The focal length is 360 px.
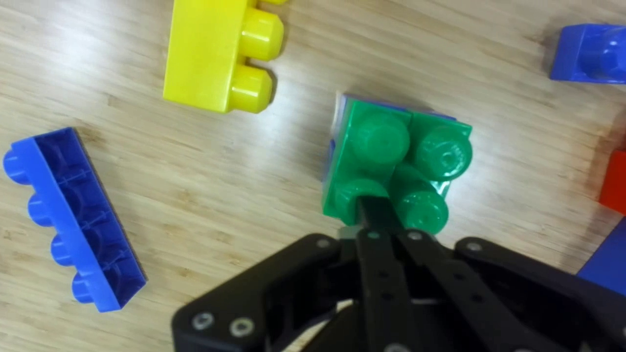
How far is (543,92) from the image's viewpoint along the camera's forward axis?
0.233 meters

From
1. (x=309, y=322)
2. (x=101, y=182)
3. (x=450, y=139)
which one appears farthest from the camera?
(x=101, y=182)

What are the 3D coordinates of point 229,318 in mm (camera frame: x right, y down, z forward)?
(-20, 34, 86)

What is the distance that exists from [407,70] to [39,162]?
23.3 centimetres

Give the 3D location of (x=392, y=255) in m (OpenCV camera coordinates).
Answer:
(0.025, 0.024, 0.110)

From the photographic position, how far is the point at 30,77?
235mm

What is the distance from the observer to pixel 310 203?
0.262m

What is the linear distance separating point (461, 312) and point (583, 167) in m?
0.226

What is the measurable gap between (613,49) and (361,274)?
19.6 centimetres

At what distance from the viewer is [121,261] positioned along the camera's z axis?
0.870ft

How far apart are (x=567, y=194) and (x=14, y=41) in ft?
1.260

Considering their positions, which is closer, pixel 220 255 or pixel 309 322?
pixel 309 322

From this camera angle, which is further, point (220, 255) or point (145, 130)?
point (220, 255)

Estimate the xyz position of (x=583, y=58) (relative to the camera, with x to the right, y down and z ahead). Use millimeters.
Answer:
(155, -68, 205)

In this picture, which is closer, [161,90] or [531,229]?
[161,90]

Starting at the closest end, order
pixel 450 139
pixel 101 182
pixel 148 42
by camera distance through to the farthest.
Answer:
1. pixel 450 139
2. pixel 148 42
3. pixel 101 182

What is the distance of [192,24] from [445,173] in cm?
15.4

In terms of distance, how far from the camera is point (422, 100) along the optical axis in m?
0.236

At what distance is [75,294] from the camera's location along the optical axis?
255 mm

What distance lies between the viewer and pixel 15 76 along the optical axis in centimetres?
23.5

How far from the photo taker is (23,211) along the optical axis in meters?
0.266

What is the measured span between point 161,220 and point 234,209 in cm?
5.6

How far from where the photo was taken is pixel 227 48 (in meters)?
0.199
